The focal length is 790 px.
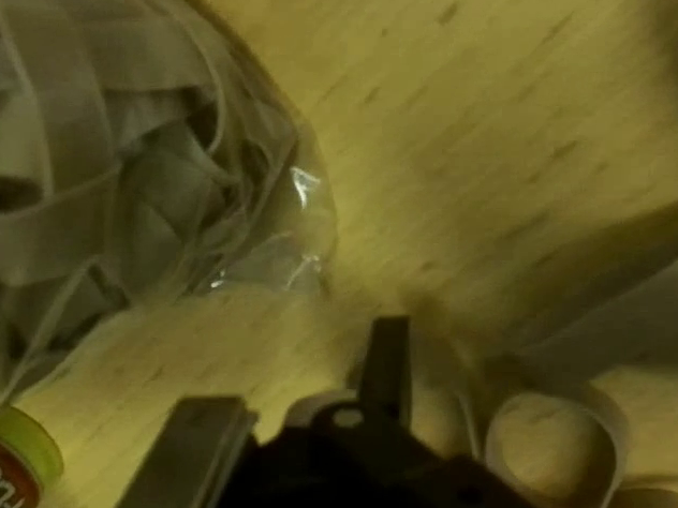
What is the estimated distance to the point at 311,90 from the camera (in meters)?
0.166

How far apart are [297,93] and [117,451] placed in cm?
14.3

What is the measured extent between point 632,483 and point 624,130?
90mm

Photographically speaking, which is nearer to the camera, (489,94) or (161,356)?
(489,94)

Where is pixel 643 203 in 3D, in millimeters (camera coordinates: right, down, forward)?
(59, -10, 147)

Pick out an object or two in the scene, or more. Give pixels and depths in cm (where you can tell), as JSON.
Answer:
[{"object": "curled band", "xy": [607, 419]}, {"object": "clear packet", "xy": [306, 195]}, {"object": "Play-Doh pot", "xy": [23, 452], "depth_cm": 25.8}]

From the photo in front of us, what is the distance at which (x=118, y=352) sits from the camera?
0.233 metres

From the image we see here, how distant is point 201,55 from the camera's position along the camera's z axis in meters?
0.149

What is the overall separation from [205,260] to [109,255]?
0.097 feet

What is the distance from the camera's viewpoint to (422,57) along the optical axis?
0.152 metres

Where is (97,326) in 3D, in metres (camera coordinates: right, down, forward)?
(-0.041, 0.012, 0.143)

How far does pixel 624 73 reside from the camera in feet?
0.450

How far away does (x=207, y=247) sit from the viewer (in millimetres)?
157

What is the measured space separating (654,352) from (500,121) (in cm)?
6.1

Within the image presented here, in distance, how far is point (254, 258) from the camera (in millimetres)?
182

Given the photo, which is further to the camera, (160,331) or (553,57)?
(160,331)

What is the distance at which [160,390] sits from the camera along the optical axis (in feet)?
0.770

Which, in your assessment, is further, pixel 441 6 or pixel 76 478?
pixel 76 478
